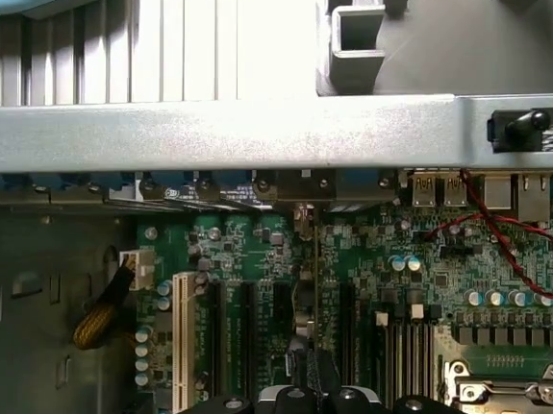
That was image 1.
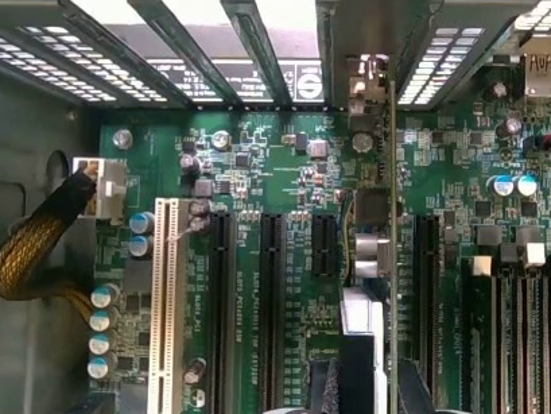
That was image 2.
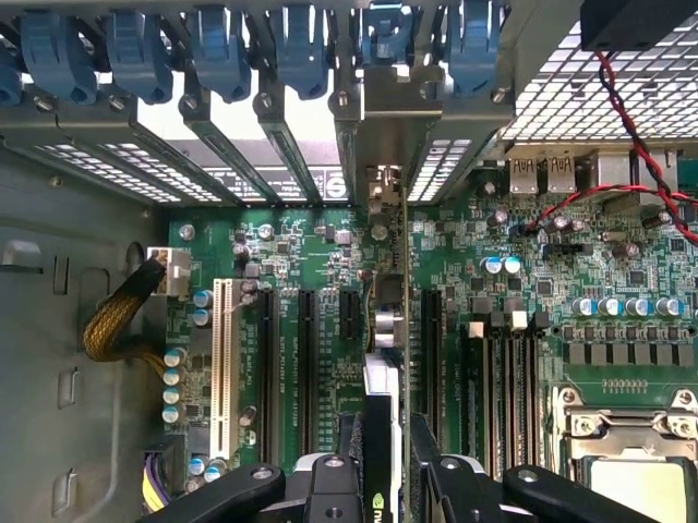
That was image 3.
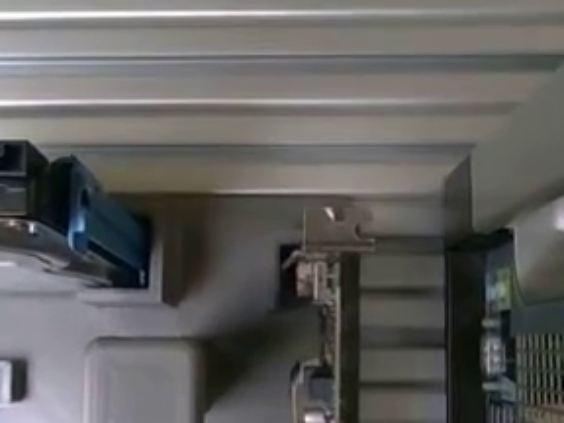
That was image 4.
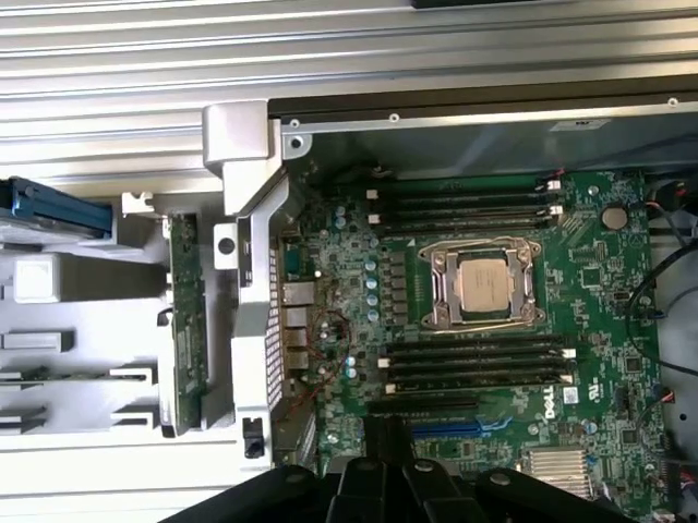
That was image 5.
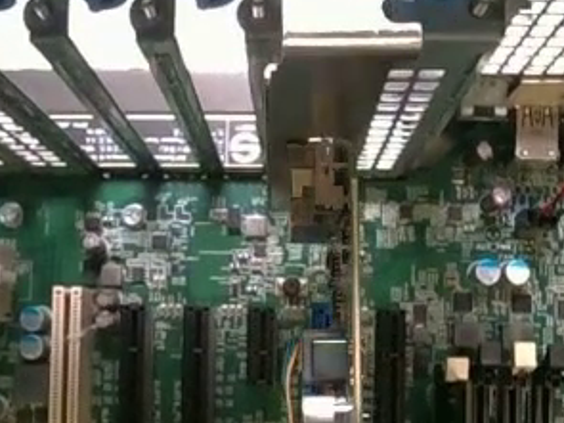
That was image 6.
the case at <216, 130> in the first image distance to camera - 8.9 centimetres.
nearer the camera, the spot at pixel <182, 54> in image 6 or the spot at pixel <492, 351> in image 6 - The spot at pixel <182, 54> in image 6.
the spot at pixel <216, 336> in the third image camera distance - 20.9 centimetres.
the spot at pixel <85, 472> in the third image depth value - 17.0 centimetres.
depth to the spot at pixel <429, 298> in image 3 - 21.4 centimetres.
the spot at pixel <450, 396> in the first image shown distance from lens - 22.2 centimetres.
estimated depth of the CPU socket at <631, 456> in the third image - 20.2 centimetres.
